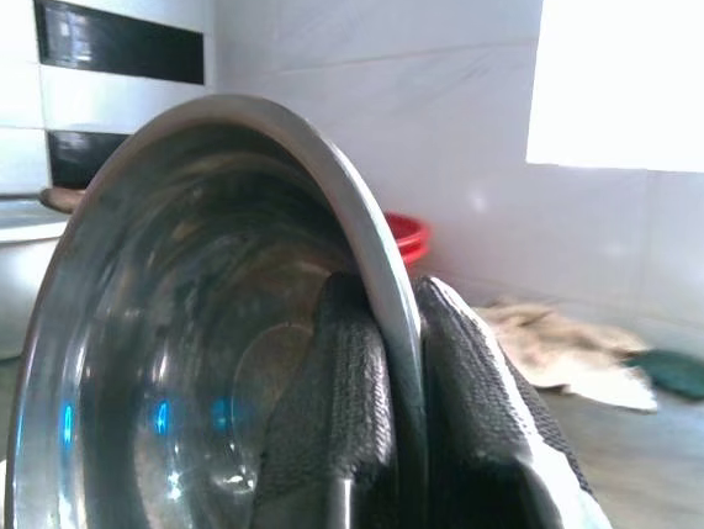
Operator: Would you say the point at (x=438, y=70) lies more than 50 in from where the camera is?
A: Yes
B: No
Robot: B
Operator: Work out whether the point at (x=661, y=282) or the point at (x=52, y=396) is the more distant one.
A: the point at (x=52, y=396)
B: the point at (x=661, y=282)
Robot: B
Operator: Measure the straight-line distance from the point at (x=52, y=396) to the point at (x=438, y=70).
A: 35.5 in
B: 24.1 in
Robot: B
